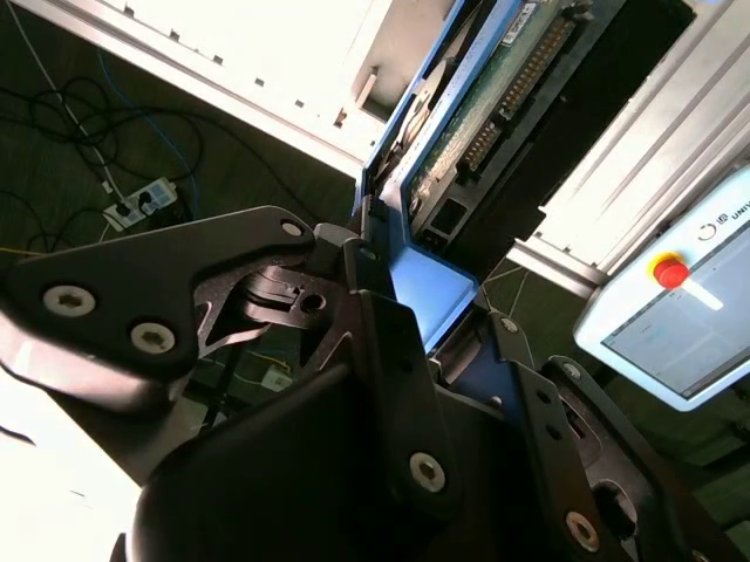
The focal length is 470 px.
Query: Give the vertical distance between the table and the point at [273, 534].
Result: 41.6 cm
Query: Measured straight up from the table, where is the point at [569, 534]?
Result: 40.8 cm
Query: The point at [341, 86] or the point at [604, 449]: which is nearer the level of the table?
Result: The point at [341, 86]
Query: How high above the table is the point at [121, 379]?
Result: 40.1 cm
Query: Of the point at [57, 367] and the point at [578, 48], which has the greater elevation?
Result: The point at [57, 367]
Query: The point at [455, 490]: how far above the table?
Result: 40.6 cm
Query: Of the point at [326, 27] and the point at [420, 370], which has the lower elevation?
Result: The point at [326, 27]
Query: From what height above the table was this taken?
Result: 44.7 cm
